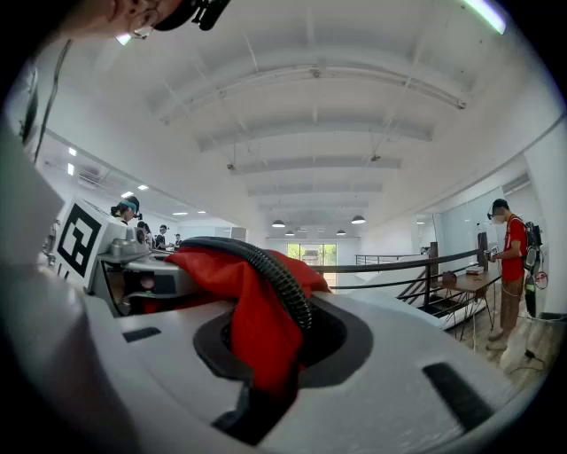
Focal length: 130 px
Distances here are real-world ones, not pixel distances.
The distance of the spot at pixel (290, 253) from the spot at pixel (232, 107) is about 7.7 m.
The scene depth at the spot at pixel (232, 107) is 2.1 m.
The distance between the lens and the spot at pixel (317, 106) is 2.1 m.
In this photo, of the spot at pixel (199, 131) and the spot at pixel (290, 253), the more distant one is the spot at pixel (290, 253).
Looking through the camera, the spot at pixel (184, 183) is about 2.8 m away.
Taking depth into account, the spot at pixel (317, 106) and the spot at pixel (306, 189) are 3.4 m apart.
